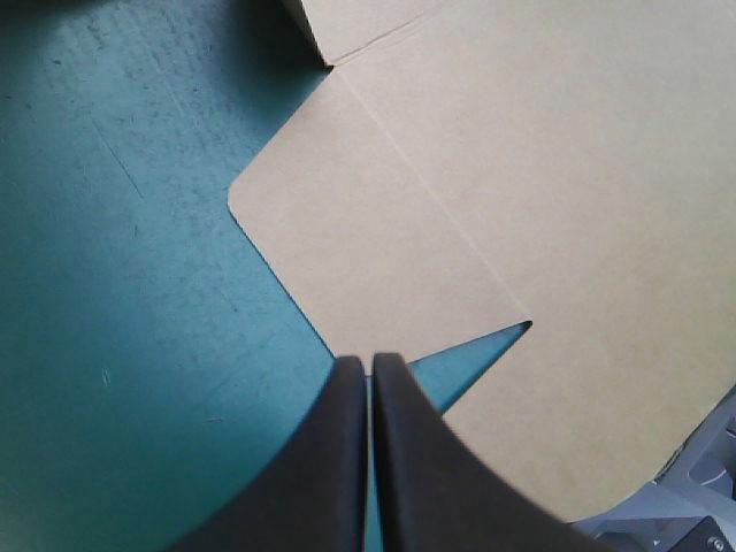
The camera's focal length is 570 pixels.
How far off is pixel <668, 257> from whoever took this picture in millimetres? 339 mm
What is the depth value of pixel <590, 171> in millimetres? 345 mm
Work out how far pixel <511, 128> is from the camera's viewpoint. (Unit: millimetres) 342 mm
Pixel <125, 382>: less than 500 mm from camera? Yes
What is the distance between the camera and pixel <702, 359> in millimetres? 323 mm
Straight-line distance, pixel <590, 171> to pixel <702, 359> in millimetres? 123 mm
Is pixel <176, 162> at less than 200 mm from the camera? No
